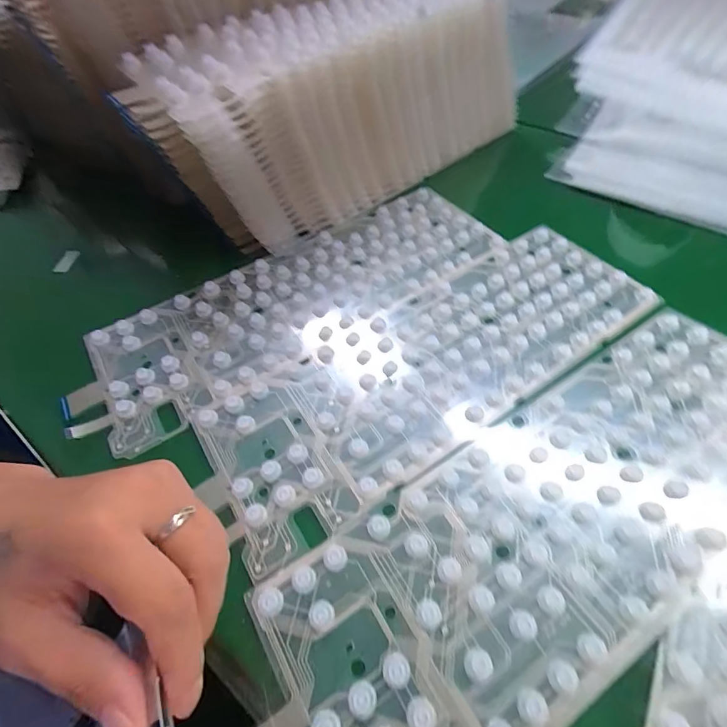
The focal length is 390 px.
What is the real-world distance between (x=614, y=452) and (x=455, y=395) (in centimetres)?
9.9

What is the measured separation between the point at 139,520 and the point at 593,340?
30.0 cm

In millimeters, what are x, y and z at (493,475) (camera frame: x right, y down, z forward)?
(78, 67, 236)

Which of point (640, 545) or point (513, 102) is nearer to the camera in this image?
point (640, 545)

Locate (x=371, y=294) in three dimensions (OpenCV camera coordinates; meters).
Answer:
(0.007, -0.058, 0.332)

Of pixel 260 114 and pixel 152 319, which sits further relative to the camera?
pixel 152 319

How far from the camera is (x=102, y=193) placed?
0.504 m

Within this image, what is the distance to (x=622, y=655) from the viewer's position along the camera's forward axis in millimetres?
180

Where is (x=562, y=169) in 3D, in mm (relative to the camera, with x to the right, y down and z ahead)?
(215, -210, 427)

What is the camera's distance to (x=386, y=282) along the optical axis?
339 mm

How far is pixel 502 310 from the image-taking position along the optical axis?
0.311m

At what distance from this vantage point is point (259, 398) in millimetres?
275

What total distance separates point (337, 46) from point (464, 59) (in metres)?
0.148

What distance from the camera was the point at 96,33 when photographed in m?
0.328

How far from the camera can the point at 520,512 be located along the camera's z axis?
222 mm

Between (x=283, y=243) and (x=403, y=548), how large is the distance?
276 mm

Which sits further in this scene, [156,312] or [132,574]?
[156,312]

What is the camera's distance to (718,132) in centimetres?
40.4

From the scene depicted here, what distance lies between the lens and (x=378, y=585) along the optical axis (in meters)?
0.205

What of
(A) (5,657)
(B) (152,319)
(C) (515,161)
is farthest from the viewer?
(C) (515,161)

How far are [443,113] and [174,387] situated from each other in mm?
383

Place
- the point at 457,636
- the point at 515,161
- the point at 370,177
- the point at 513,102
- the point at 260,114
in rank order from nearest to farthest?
the point at 457,636 < the point at 260,114 < the point at 370,177 < the point at 513,102 < the point at 515,161

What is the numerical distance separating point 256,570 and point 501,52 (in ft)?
1.718
